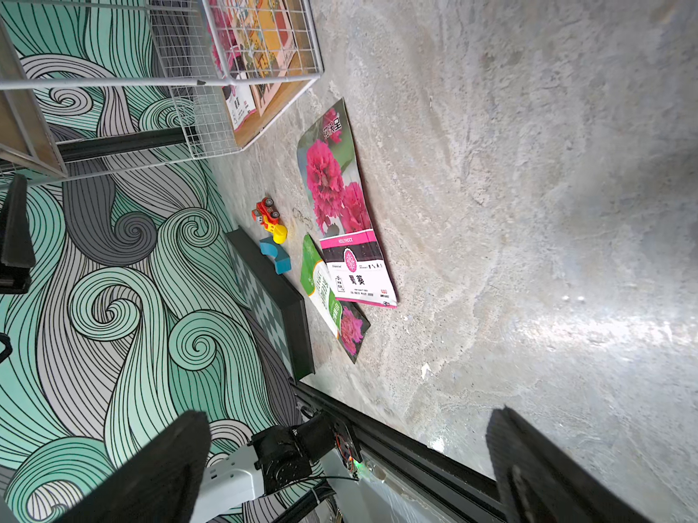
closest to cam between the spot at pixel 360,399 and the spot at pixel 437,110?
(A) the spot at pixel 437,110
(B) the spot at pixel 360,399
(A)
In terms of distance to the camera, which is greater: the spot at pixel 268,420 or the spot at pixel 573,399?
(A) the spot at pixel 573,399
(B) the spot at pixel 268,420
(B)
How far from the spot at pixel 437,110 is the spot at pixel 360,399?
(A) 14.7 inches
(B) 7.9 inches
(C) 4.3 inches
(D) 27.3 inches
(A)
